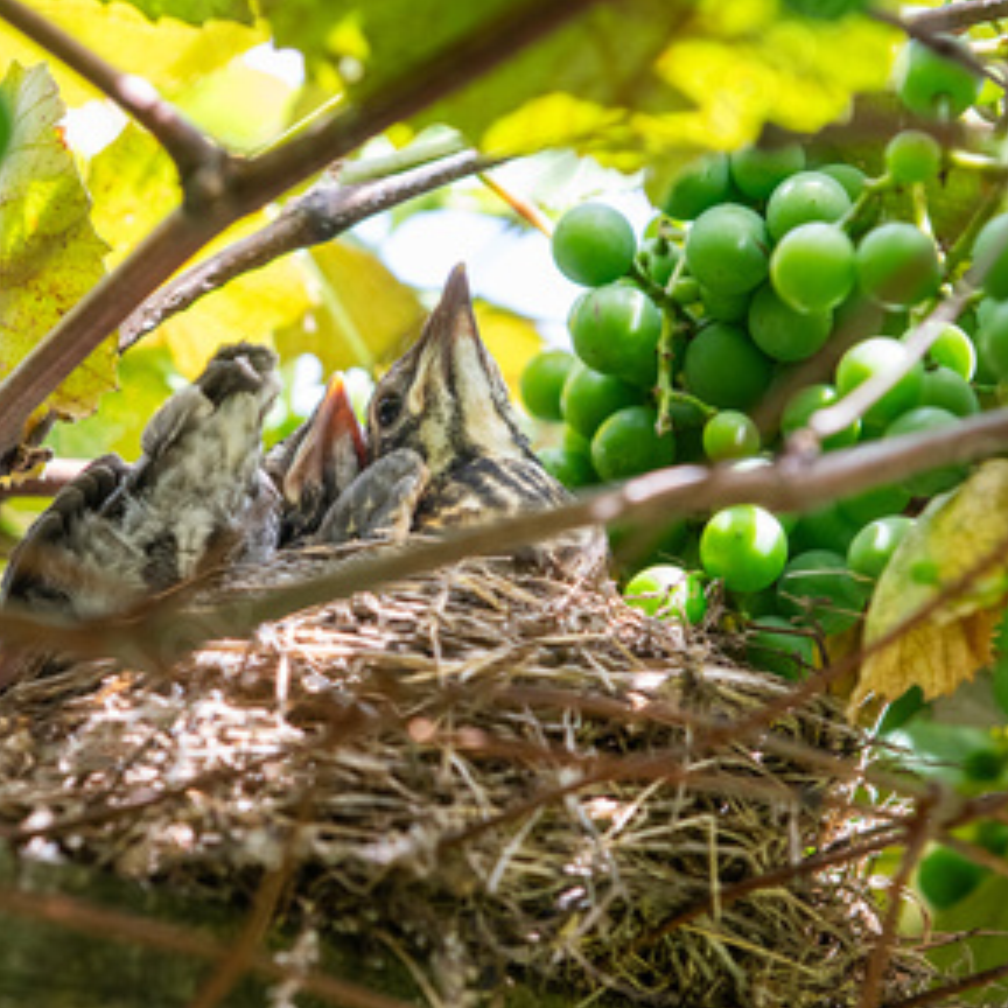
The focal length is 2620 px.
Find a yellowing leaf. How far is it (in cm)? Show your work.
Location: (22, 260)
Edges: (29, 425), (40, 68)
Size in the image = √((40 − 29)² + (425 − 68)²) = 357 px
Physical size ≈ 5.7 cm
Depth = focal length × physical size ÷ size in the image = 2620 × 5.7 ÷ 357 = 41.8 cm
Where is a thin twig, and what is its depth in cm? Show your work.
Location: (292, 236)
Edges: (117, 334), (470, 152)
Size in the image = √((470 − 117)² + (334 − 152)²) = 397 px
Physical size ≈ 6.7 cm
Depth = focal length × physical size ÷ size in the image = 2620 × 6.7 ÷ 397 = 44.2 cm
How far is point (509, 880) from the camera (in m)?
0.365
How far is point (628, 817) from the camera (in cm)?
38.6
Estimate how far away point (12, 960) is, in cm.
33.0
